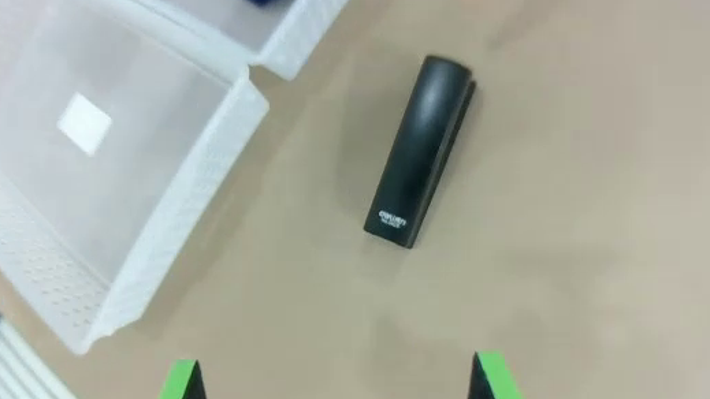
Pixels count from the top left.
The maximum extent of the stapler is roughly 11.0 cm.
The width across the stapler works out to 3.2 cm.
